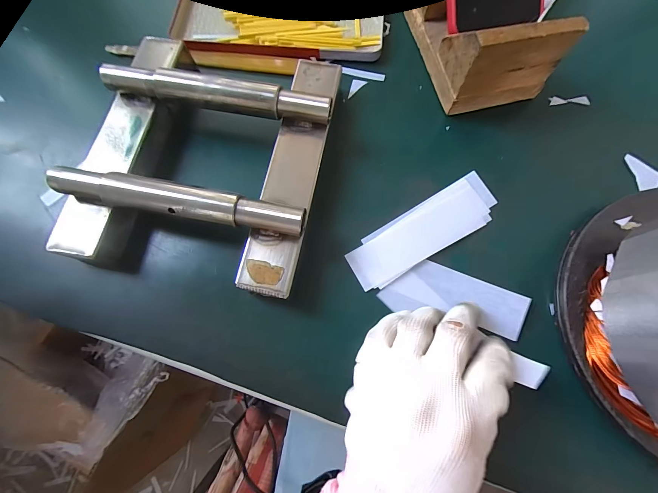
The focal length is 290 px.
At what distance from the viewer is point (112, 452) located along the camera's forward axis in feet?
1.553

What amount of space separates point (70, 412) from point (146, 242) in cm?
52.8

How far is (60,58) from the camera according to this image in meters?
0.776

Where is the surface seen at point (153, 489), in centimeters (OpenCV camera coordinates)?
(-46.6, 64.4, 77.3)

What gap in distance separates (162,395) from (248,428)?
225 mm

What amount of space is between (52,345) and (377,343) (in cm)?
84.7

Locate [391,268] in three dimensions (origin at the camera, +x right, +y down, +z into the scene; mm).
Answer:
(48, 17, 222)

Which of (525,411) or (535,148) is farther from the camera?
(535,148)

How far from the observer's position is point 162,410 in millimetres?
576

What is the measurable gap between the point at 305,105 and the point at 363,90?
8.2 cm

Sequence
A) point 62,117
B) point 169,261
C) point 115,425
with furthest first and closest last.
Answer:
point 62,117 → point 115,425 → point 169,261

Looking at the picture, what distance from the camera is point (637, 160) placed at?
0.240 m

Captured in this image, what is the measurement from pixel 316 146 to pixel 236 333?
154 mm

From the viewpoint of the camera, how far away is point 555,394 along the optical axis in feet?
0.637

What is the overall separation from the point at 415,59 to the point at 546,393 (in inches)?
11.55

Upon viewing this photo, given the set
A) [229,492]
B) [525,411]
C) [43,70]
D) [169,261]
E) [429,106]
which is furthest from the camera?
[43,70]

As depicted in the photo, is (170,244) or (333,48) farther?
(333,48)

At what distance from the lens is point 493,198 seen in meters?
0.236

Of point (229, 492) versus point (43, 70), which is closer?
point (229, 492)

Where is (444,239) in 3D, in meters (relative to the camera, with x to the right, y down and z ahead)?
(0.090, -0.005, 0.227)

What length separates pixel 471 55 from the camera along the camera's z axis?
0.685 ft

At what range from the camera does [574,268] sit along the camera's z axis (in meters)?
0.208

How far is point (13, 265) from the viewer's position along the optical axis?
275mm
